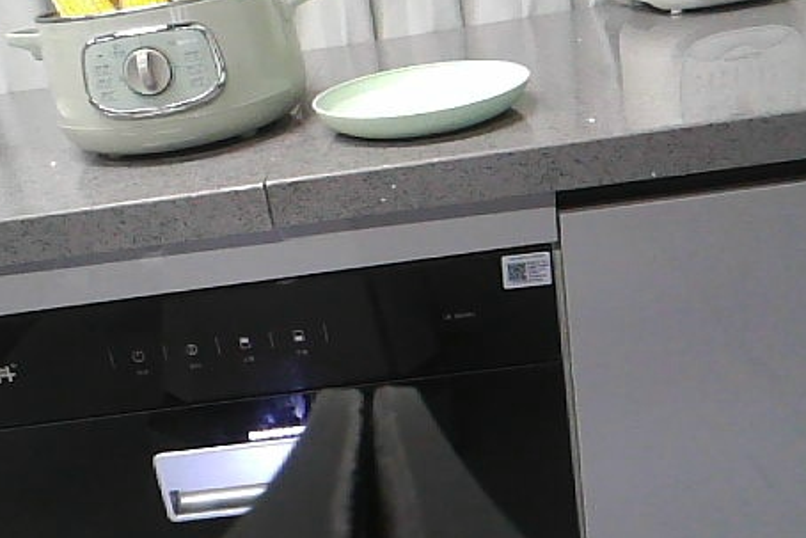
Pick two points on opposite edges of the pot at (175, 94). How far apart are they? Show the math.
Real size ≈ 12.4 cm
Opposite edges: (162, 4), (183, 146)
Size in pixels = √((183 − 162)² + (146 − 4)²) = 144 px
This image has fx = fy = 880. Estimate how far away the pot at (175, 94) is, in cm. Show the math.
Distance = focal length × real size ÷ size in pixels = 880 × 12.4 ÷ 144 = 75.8 cm
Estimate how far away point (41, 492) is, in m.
0.831
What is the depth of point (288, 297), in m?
0.749
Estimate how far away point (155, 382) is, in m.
0.784
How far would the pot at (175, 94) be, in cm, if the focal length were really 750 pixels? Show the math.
Distance = focal length × real size ÷ size in pixels = 750 × 12.4 ÷ 144 = 64.6 cm
